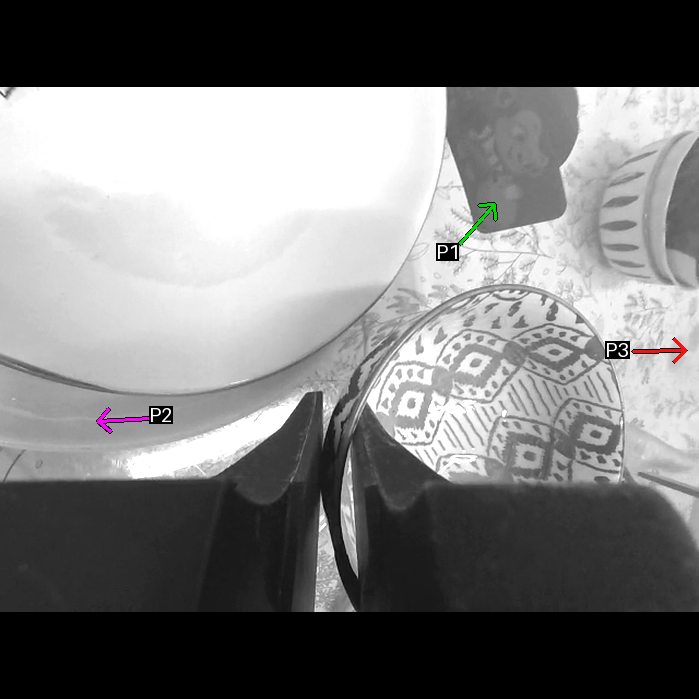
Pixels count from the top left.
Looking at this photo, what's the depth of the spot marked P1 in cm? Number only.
21.0
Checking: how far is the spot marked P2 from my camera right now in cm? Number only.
14.2
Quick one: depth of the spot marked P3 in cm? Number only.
47.1
